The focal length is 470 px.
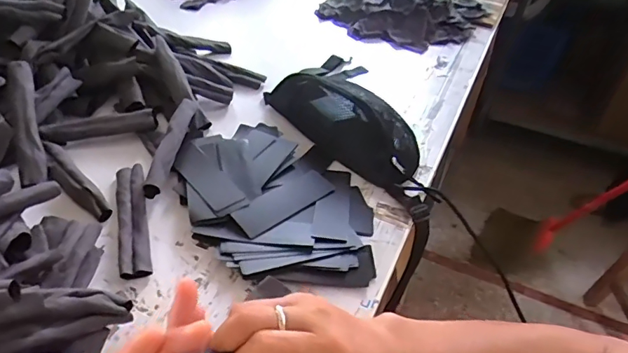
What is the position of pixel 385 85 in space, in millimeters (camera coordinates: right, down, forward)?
(134, -169, 868)

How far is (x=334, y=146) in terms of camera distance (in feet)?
2.333

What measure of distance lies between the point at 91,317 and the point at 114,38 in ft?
1.707

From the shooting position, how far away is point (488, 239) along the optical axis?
4.994 feet

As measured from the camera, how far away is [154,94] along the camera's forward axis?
0.778 m

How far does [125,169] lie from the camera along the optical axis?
649 millimetres

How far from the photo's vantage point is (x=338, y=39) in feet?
3.493

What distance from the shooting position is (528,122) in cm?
209.7

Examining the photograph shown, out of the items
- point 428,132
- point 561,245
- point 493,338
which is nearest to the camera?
point 493,338

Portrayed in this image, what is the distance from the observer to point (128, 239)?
55.7 cm

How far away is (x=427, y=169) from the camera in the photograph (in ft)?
2.326

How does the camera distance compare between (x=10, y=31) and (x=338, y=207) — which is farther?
(x=10, y=31)

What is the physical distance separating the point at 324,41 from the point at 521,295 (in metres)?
0.988

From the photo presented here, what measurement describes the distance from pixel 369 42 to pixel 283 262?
0.646 metres

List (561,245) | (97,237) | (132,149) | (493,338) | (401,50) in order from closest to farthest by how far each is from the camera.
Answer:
(493,338) < (97,237) < (132,149) < (401,50) < (561,245)

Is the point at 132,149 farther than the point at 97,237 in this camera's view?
Yes

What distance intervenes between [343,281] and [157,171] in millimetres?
298

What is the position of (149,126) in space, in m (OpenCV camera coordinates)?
(-0.249, -0.076, 0.706)

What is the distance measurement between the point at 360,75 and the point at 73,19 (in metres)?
0.527

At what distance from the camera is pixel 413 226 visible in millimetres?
615

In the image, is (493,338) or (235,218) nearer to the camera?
(493,338)

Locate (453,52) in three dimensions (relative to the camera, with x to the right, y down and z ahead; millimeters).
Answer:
(300, -266, 1003)
